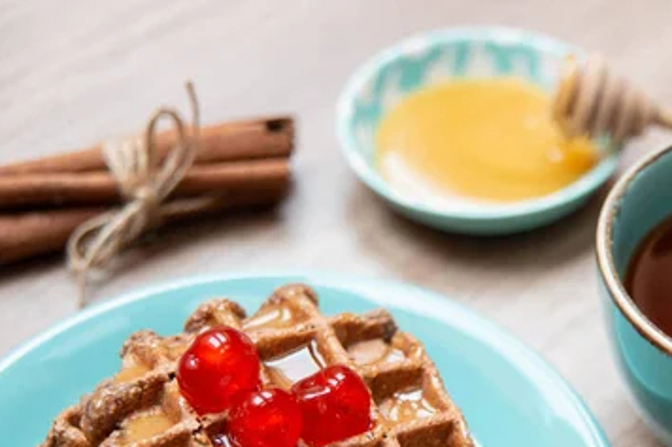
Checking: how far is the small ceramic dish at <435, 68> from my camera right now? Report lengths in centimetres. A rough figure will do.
51

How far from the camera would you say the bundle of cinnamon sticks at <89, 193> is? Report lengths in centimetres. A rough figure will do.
46

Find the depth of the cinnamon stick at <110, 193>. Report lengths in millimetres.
464

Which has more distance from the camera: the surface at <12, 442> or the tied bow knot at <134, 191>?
tied bow knot at <134, 191>

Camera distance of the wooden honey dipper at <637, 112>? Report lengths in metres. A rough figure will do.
0.48

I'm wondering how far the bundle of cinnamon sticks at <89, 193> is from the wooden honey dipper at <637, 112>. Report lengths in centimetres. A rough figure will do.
15

